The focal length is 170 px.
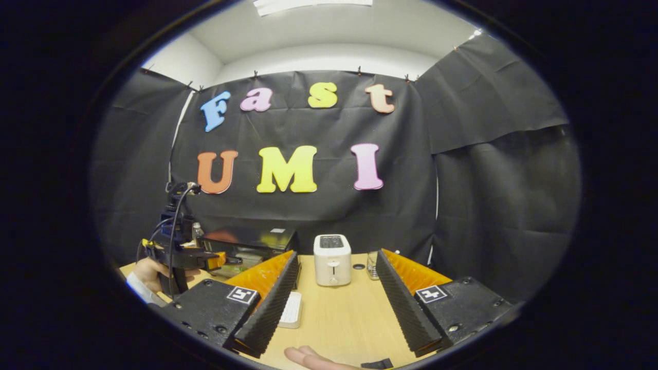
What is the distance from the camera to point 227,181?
85.1cm

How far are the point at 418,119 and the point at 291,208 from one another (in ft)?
3.472

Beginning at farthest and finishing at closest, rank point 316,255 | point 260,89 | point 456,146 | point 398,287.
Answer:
point 260,89, point 456,146, point 316,255, point 398,287

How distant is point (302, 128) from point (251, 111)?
0.398m

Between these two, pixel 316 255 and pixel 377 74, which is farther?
pixel 377 74

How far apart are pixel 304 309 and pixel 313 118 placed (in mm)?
1055

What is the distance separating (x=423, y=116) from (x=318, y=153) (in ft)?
2.667

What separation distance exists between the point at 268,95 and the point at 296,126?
385 mm

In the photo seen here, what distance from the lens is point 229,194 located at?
0.839 metres

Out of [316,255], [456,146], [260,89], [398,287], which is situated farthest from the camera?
[260,89]

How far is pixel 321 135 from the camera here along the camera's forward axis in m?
0.935

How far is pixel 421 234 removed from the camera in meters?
0.902

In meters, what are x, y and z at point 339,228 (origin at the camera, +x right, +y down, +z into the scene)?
(0.048, 0.256, 0.899)

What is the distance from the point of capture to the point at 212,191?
81.8 cm

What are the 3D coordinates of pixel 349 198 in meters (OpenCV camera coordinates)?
(0.100, 0.062, 0.898)

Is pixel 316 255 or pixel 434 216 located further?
pixel 434 216

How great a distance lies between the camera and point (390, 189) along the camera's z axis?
920mm

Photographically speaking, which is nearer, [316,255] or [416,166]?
[316,255]

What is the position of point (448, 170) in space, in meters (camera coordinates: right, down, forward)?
(0.698, -0.124, 0.797)

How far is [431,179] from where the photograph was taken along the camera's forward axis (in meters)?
0.907

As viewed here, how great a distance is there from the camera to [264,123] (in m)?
0.906

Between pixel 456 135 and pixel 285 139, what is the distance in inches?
39.66

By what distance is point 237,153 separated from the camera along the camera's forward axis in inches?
34.32
